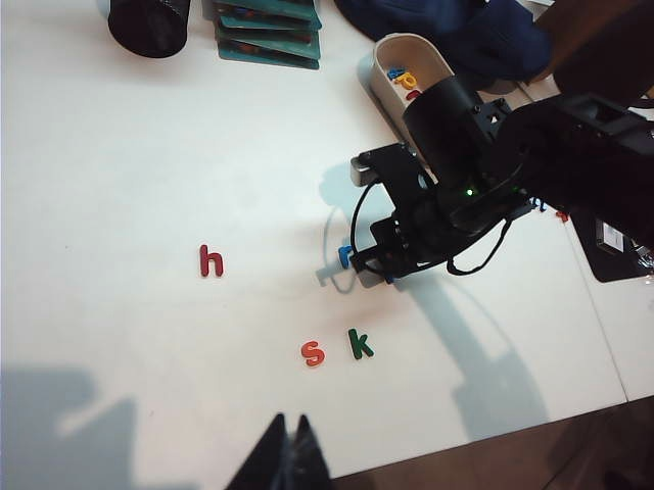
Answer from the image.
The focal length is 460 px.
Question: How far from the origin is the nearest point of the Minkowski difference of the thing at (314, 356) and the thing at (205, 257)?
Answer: 11 cm

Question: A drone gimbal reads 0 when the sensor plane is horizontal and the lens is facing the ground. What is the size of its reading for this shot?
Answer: 30 degrees

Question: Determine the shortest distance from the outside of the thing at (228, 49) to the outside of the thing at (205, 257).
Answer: 25 cm

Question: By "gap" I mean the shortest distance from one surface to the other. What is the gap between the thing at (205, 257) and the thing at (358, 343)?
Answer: 14 cm

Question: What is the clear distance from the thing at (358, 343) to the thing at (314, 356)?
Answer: 3 cm

